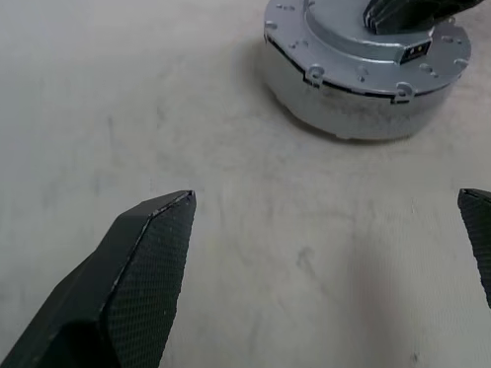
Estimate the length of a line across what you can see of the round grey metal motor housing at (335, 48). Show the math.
Physical size ≈ 8.6 cm
Opposite edges: (266, 12), (440, 102)
Size in pixels = √((440 - 266)² + (102 - 12)²) = 196 px
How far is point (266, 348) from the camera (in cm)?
12.1
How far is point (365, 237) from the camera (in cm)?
15.0
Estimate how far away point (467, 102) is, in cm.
20.7
